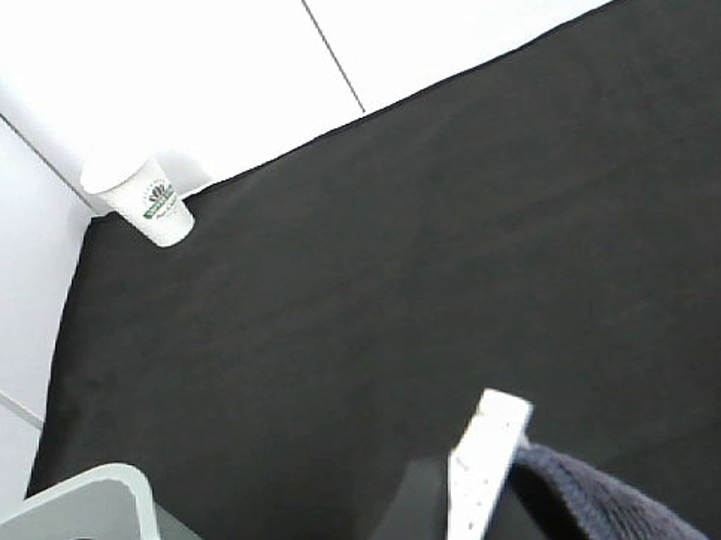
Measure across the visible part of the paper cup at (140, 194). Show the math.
Physical span ≈ 7.1 cm
Opposite edges: (124, 216), (160, 168)
Span in the image = √((160 − 124)² + (216 − 168)²) = 60 px
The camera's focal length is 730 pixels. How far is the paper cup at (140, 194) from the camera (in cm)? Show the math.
Distance = focal length × physical span ÷ span in the image = 730 × 7.1 ÷ 60 = 86.4 cm
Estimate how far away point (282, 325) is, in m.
0.753
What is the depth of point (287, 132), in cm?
97.5
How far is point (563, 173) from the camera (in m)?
0.736
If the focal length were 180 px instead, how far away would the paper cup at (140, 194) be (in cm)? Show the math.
Distance = focal length × physical span ÷ span in the image = 180 × 7.1 ÷ 60 = 21.3 cm
